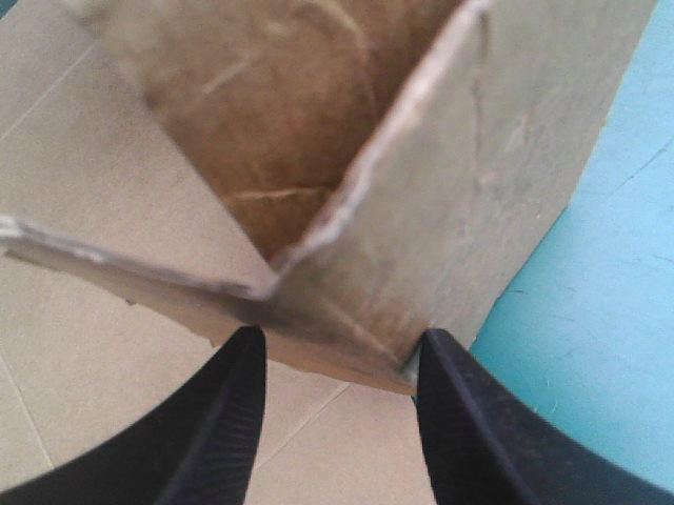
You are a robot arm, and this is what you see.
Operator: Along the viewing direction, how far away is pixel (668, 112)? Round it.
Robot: 22 cm
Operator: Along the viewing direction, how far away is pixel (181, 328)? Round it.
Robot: 27 cm
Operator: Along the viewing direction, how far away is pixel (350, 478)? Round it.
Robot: 23 cm
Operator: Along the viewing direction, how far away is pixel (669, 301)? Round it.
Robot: 20 cm
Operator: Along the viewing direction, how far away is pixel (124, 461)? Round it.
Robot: 7 cm
